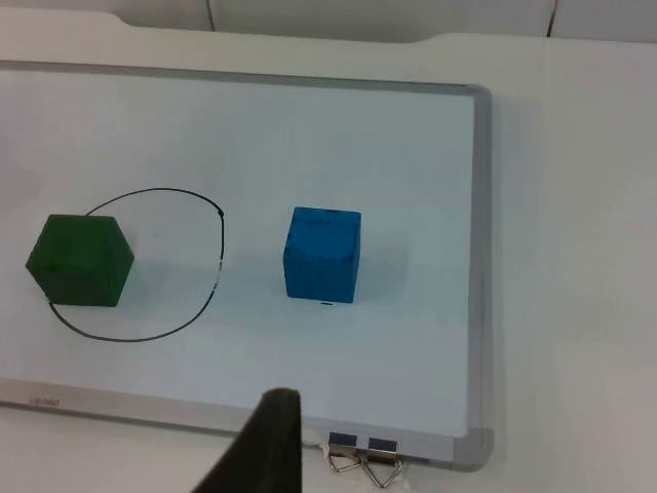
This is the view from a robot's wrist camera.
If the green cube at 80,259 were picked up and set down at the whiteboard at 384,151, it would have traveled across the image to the right.
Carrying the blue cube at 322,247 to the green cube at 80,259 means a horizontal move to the left in the frame.
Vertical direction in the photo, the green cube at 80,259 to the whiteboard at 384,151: up.
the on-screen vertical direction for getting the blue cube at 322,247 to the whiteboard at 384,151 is up
